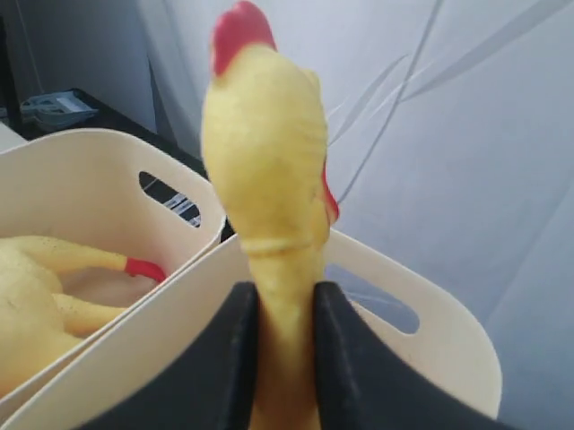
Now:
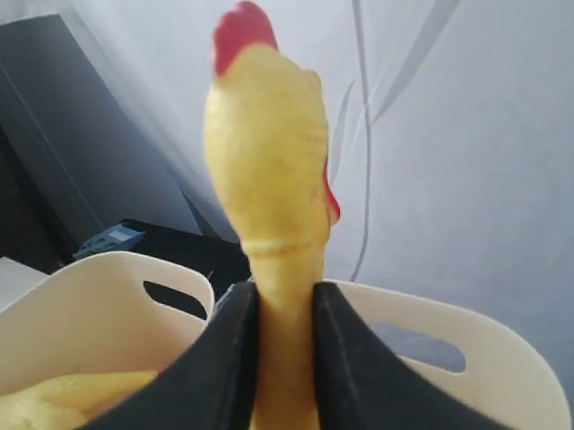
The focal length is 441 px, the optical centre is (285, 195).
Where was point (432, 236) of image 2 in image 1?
[404, 217]
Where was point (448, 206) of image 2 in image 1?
[431, 198]
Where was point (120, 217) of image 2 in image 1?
[70, 87]
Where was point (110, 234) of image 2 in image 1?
[58, 99]
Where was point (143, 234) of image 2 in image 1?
[94, 111]
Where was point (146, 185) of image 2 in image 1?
[115, 66]
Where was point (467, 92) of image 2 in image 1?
[497, 112]
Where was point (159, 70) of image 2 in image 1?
out of view
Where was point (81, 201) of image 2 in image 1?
[28, 53]
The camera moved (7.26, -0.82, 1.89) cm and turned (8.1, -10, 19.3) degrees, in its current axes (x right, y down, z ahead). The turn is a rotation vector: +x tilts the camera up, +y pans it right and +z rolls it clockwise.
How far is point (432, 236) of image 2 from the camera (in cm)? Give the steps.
Same point in image 1: (404, 217)
Lens distortion: small
Without the rotation = (404, 217) rotated by (-8.1, 10, -19.3) degrees = (504, 225)
Shift in x = 504 - 432 = 72 px
Pixels from centre = 504 - 285 = 219 px
Depth = (focal length × move right - pixels from centre × move ahead) / shift = (441 × 7.26 - 219 × 1.89) / 72 = (3201.66 - 413.91) / 72 = 2787.75 / 72 = 38.7 cm
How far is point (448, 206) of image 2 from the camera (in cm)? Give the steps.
Same point in image 1: (431, 198)
Lens distortion: small
Without the rotation = (431, 198) rotated by (-8.1, 10, -19.3) degrees = (525, 196)
Shift in x = 525 - 448 = 77 px
Pixels from centre = 525 - 285 = 240 px
Depth = (focal length × move right - pixels from centre × move ahead) / shift = (441 × 7.26 - 240 × 1.89) / 77 = (3201.66 - 453.6) / 77 = 2748.06 / 77 = 35.7 cm
